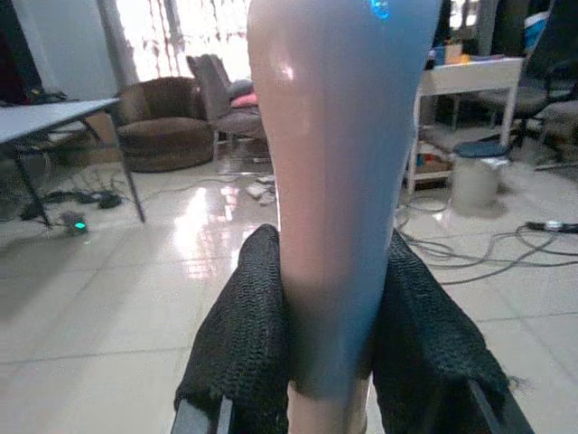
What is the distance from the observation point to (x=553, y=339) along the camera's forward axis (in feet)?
3.378

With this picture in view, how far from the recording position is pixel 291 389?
3.21 inches

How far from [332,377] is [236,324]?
0.028 metres

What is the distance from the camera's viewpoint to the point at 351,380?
7.8cm

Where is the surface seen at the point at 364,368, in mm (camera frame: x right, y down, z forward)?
(15, 32, 78)

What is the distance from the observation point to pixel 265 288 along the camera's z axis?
2.64 inches

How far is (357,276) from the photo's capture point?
0.208ft

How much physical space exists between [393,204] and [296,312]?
2.7 centimetres

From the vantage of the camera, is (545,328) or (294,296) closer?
(294,296)

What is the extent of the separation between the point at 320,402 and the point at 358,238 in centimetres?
4.3

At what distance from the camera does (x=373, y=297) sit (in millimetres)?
67

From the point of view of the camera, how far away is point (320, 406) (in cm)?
8.1

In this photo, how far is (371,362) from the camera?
0.258 feet

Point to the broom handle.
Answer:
[333, 182]

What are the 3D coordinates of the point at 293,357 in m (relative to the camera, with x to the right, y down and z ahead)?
(0.000, 0.028, 0.076)

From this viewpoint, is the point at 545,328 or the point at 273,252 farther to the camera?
the point at 545,328
